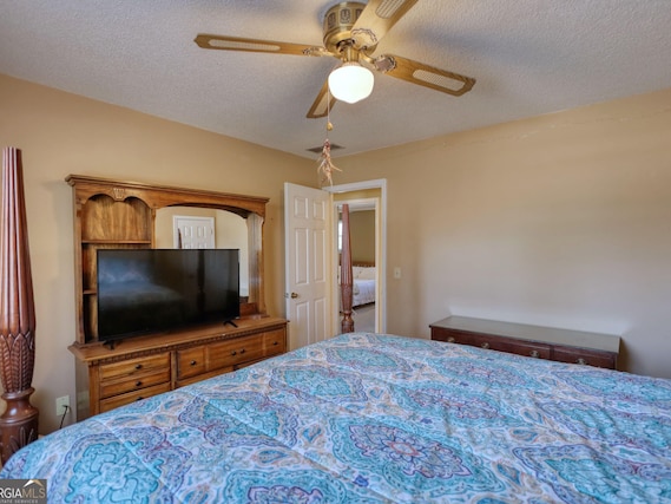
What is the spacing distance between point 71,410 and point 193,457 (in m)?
2.15

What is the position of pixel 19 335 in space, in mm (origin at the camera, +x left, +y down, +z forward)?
(1066, 283, 1207)

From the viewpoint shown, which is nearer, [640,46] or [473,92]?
[640,46]

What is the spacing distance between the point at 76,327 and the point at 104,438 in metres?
1.81

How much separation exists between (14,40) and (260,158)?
1977 mm

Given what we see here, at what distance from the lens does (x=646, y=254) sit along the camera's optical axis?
2.35m

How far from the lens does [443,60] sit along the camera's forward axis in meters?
1.96

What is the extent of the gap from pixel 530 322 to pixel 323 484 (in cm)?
261

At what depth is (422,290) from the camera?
344 cm

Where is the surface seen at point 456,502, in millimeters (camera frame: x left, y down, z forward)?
(-275, 562, 761)

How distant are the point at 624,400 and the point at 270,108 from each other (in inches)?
105

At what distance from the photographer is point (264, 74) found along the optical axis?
213 cm

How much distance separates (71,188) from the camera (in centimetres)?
245

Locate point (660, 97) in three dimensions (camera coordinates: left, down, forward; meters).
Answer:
(-2.26, -1.07, 2.29)

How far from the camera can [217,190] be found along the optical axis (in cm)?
327

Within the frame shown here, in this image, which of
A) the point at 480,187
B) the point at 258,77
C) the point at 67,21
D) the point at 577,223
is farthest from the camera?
the point at 480,187

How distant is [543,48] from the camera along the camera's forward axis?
71.0 inches

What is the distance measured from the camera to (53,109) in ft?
7.79

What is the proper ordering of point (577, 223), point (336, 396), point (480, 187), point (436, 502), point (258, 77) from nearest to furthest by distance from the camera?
point (436, 502), point (336, 396), point (258, 77), point (577, 223), point (480, 187)

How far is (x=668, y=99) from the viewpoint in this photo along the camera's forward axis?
227cm

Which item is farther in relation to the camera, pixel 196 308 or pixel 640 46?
pixel 196 308

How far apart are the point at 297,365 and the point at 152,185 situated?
1.86 m

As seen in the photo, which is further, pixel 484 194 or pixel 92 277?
pixel 484 194
